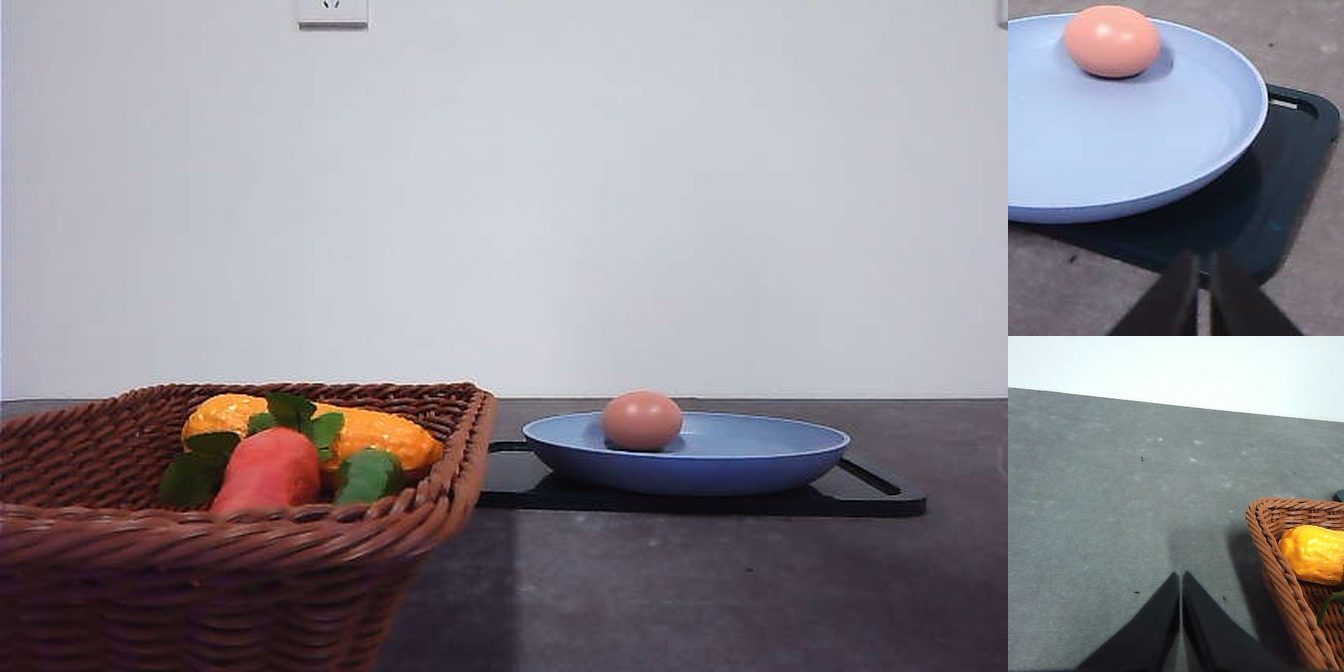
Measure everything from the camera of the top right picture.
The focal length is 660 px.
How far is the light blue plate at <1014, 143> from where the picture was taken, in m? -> 0.348 m
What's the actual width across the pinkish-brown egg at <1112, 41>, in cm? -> 5.8 cm
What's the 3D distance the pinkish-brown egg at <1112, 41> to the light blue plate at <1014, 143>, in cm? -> 8.2 cm
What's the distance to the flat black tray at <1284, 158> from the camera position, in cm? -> 35.2 cm
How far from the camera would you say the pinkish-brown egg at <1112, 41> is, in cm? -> 38.4 cm
